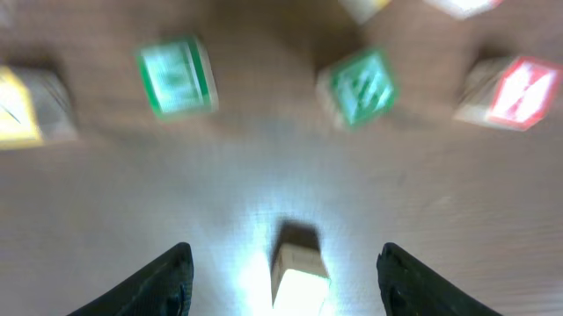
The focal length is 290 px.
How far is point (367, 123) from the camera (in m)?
0.19
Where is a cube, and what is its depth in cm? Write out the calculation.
Pixel: (172, 61)
Opposite edges: (168, 42), (186, 114)
Size in the image = √((186 − 168)² + (114 − 42)²) = 74 px
Physical size ≈ 3.6 cm
Depth = focal length × physical size ÷ size in the image = 290 × 3.6 ÷ 74 = 14.1 cm
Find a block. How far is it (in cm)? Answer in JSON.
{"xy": [511, 82], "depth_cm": 15.8}
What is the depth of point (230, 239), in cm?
19.4
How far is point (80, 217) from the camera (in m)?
0.18
